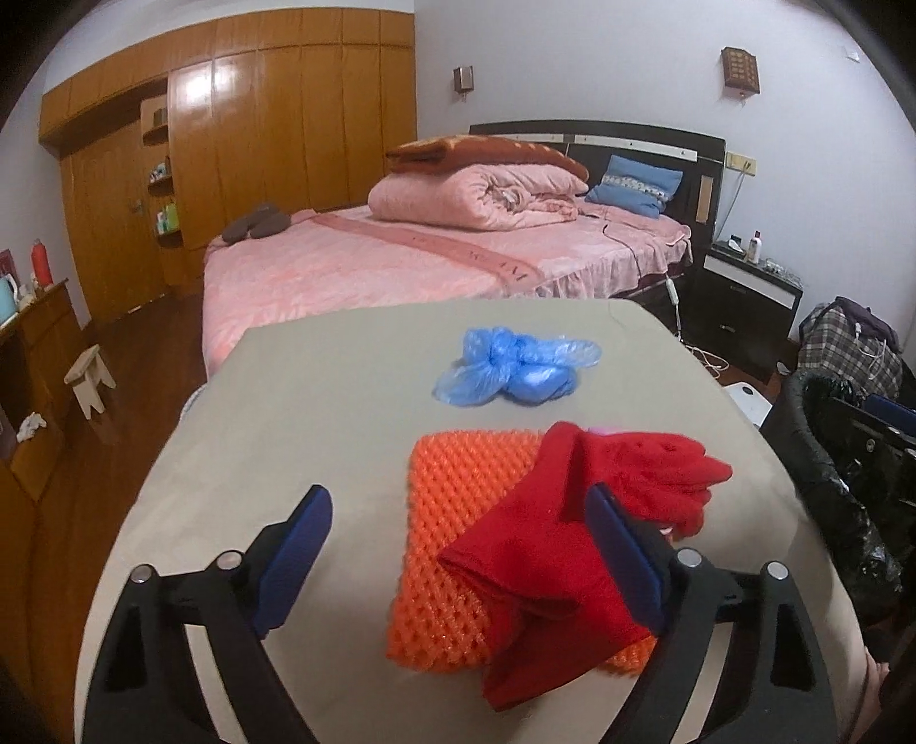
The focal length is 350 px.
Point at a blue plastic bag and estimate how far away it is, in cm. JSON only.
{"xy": [532, 370], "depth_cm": 27.5}
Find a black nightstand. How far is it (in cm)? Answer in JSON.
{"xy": [739, 311], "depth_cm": 112.0}
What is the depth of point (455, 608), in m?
0.141
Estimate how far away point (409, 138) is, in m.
2.767
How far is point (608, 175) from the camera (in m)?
1.503
